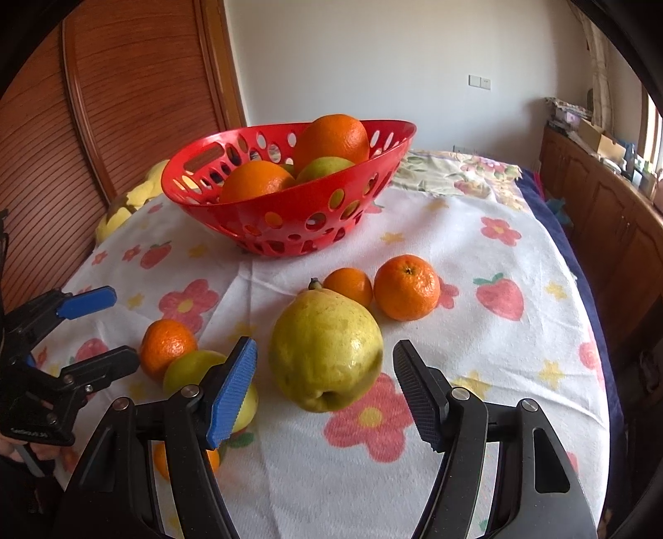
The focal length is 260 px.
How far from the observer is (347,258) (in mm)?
226

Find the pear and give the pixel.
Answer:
[326,348]

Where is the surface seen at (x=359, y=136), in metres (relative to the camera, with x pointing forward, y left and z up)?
(0.222, -0.033, 0.135)

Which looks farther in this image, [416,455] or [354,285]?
[354,285]

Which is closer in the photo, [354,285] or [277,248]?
[354,285]

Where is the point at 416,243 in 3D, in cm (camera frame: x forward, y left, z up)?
(22.9, -8.7, 3.0)

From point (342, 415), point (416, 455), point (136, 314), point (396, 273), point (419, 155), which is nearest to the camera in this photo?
point (416, 455)

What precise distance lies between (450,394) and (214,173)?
0.314 metres

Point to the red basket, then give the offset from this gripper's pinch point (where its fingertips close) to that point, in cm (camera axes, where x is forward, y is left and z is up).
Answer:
[290, 207], offset (2.1, 2.2, 7.7)

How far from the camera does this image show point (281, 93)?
67.66 inches

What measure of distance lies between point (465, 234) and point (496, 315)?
102 millimetres

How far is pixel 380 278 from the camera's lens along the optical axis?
16.4 cm

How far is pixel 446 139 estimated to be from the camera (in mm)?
1608

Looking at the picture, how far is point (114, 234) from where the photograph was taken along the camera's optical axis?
1.128 ft

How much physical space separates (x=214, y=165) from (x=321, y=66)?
74.40 inches

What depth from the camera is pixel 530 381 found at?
120mm

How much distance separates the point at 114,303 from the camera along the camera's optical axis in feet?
0.537

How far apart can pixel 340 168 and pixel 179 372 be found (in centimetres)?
17.9

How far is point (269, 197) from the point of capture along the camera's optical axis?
5.44 inches
